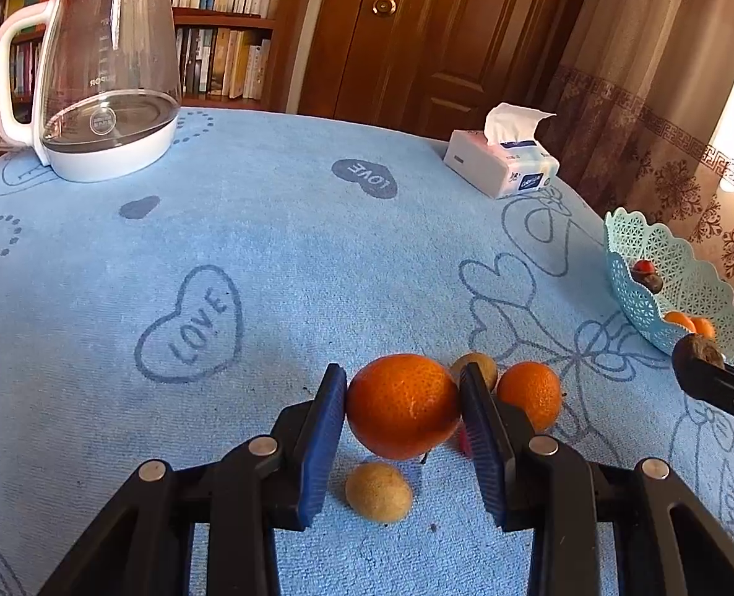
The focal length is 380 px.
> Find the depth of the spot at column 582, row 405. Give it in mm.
Around 209 mm
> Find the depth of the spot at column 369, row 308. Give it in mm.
Around 233 mm
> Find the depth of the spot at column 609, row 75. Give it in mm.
Around 694 mm
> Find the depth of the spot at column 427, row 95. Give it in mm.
Around 1130 mm
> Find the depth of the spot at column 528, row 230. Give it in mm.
Around 356 mm
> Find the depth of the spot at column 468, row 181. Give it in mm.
Around 417 mm
